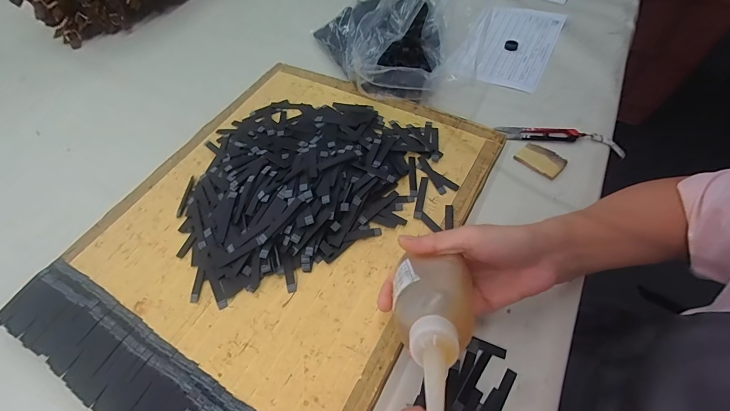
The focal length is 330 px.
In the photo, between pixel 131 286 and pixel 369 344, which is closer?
pixel 369 344

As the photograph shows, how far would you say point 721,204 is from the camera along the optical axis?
29.7cm

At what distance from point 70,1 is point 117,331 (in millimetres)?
648

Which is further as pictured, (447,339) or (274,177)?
(274,177)

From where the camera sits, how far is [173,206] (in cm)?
41.5

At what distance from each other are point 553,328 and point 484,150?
225 millimetres

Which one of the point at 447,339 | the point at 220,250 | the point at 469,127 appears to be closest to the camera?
the point at 447,339

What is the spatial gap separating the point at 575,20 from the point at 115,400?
84.2 centimetres

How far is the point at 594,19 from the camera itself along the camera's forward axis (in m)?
0.599

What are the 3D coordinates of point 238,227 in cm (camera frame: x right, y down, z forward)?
(-14.3, 2.5, 37.8)

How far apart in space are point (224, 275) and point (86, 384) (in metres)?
0.148

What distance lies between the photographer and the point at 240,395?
29.8cm

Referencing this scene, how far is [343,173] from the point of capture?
0.389 meters

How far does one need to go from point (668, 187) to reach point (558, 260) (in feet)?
0.598

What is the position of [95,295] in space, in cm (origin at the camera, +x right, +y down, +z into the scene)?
(-28.7, 9.7, 35.7)

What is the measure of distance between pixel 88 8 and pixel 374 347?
0.794 meters

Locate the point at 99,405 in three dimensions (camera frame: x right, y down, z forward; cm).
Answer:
(-23.6, 17.8, 29.7)

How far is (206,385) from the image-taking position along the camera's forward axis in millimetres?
304

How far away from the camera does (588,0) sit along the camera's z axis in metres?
0.620

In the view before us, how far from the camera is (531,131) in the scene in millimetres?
461

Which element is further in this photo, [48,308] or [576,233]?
[48,308]

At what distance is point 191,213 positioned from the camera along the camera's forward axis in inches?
15.69

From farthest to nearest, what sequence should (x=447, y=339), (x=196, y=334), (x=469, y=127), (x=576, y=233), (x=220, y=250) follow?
1. (x=469, y=127)
2. (x=220, y=250)
3. (x=196, y=334)
4. (x=576, y=233)
5. (x=447, y=339)
